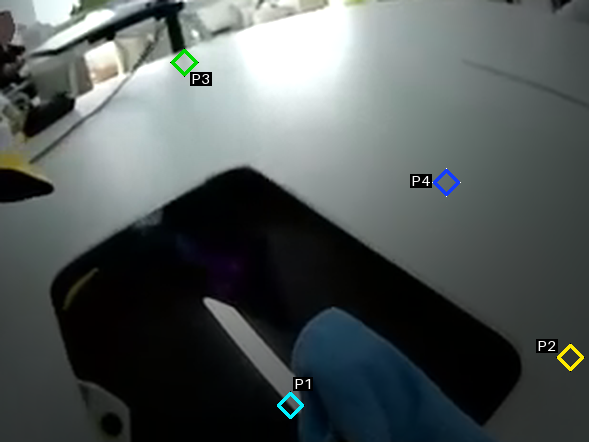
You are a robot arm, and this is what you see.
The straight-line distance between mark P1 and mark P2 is 12 cm.
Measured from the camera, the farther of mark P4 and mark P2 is mark P4.
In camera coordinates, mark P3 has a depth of 61 cm.
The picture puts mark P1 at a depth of 14 cm.
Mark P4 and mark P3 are 52 cm apart.
